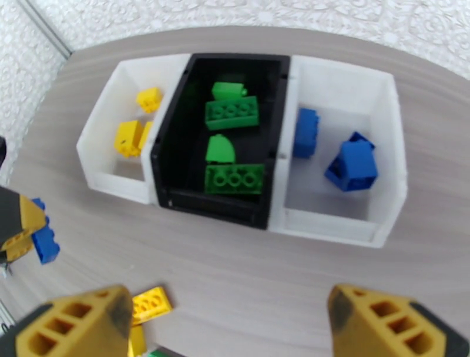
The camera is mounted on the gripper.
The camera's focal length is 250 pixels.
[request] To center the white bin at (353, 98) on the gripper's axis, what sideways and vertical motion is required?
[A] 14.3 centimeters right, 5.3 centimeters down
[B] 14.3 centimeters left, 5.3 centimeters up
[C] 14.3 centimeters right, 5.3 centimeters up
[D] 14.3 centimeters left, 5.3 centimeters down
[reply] [C] 14.3 centimeters right, 5.3 centimeters up
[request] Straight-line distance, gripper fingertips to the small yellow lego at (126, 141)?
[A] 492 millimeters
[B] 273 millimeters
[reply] [B] 273 millimeters
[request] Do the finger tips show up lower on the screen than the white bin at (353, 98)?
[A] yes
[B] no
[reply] [A] yes
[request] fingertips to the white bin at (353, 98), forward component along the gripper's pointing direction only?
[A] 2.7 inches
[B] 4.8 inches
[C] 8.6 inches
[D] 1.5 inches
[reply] [C] 8.6 inches
